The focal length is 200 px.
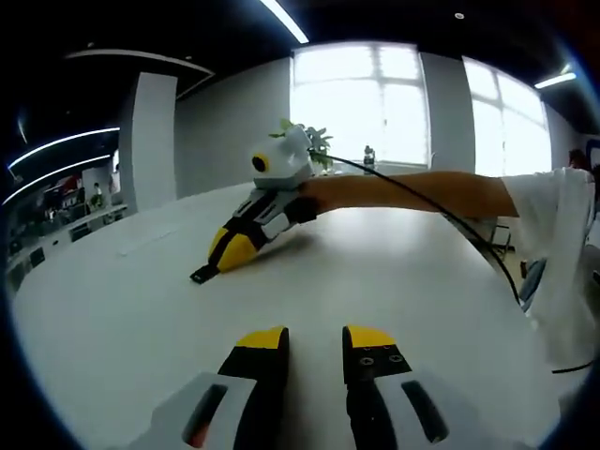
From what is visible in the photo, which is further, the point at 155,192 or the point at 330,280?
the point at 155,192

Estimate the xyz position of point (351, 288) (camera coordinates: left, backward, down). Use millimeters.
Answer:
(-40, -184, 50)

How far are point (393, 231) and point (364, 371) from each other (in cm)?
29.8

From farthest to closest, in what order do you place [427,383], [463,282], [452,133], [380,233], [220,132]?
[220,132] > [452,133] > [380,233] > [463,282] > [427,383]

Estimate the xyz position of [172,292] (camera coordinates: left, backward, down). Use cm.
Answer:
(14.9, -17.2, 6.0)

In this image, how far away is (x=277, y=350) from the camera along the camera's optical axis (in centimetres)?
8.3

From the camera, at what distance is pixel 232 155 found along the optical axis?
8.467 ft

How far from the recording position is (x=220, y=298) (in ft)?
0.56

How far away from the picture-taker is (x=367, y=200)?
27.1 cm

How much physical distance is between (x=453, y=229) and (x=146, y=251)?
59.4cm

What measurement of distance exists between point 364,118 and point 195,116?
108.76 inches

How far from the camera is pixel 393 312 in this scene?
0.476ft

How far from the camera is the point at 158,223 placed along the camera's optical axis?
45.2 centimetres

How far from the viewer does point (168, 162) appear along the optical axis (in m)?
2.16

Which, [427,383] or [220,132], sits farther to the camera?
[220,132]

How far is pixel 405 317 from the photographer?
0.454ft

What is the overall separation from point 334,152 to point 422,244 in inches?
90.02
